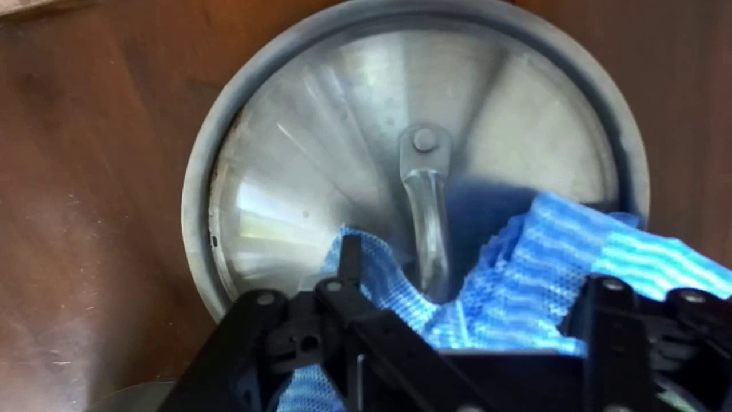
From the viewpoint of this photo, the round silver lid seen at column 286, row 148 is 17.0 cm away.
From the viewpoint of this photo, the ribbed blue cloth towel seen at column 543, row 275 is 14.4 cm away.
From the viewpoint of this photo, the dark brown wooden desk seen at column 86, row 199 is 18.0 cm away.
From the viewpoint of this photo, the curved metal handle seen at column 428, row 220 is 16.7 cm away.
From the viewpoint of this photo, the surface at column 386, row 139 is 16.7 cm away.
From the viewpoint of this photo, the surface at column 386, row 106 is 16.2 cm away.
